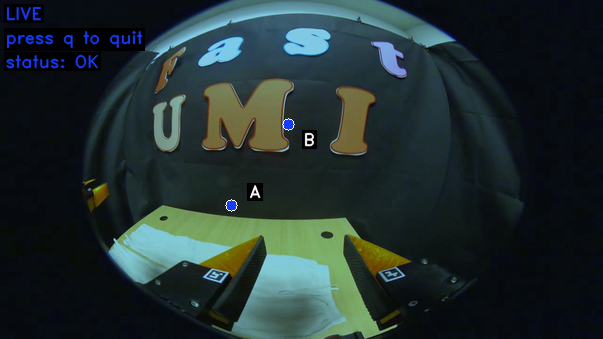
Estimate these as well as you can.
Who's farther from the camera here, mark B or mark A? Mark A
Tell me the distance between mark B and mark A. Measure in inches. 17.9 inches
